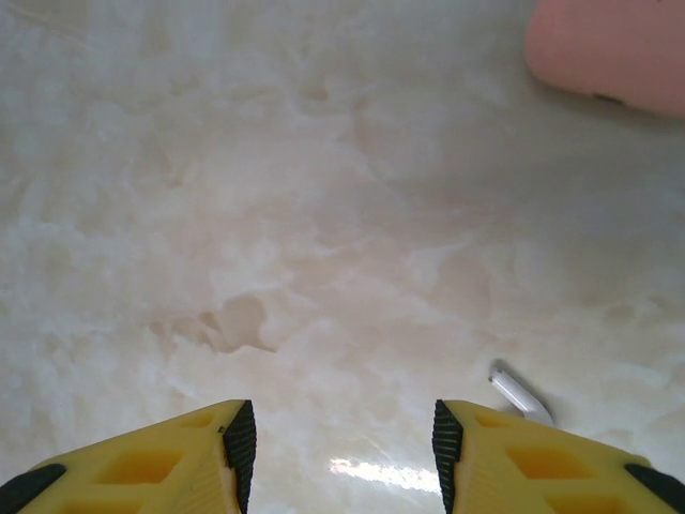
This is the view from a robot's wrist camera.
Compute the norm of the vector from the table seen at (268, 193) to the spot at (385, 409). No need to be exact. Don't use digits.

Ten centimetres

Need the closer of the spot at (401, 275) and the spot at (39, 176) to the camera.

The spot at (401, 275)

What's the camera's distance to the spot at (385, 409)? No need to be exact. Don't use digits.

Seventeen centimetres

What's the depth of the table seen at (268, 193) in this frame? No need to be exact. Don't use digits.

Nineteen centimetres

Give me the direct distance from the spot at (401, 275) to the spot at (112, 256). No need to be exact. Don't use digits.

Seventeen centimetres

Work out how far the spot at (311, 409) is from the camera's viewpoint. No need to be exact. Don't use digits.

Eighteen centimetres

Where along the depth axis is the spot at (653, 342), counting from the camera? No need to be exact. Don't use digits.

Thirteen centimetres

